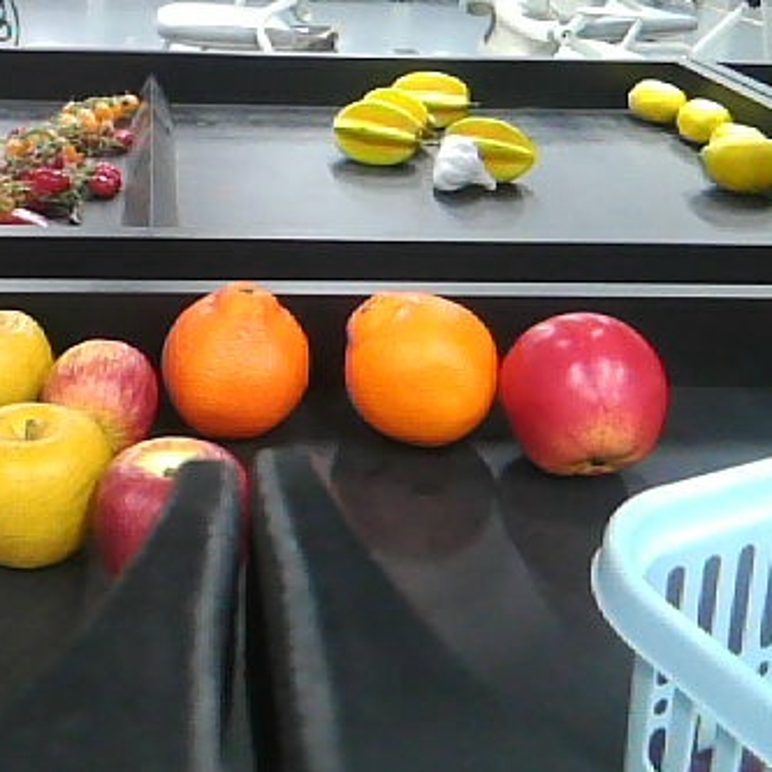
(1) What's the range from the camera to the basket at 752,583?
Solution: 15.8 inches
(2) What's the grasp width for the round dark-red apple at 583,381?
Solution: 3.7 inches
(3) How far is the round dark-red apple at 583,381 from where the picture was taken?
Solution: 25.4 inches
